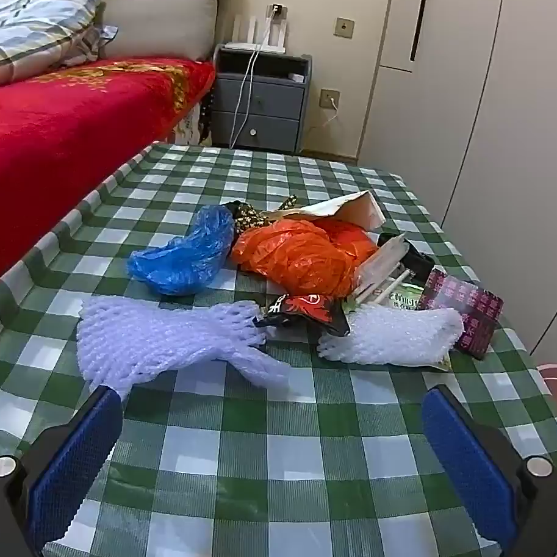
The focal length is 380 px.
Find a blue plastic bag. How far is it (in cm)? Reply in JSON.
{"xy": [180, 268], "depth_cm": 30.5}
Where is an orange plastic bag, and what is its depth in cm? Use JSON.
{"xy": [295, 254], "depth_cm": 28.8}
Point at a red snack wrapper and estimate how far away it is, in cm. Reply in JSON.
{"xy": [478, 306], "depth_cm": 29.3}
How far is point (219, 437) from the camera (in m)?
0.21
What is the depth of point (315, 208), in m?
0.40
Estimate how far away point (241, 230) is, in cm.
36.1
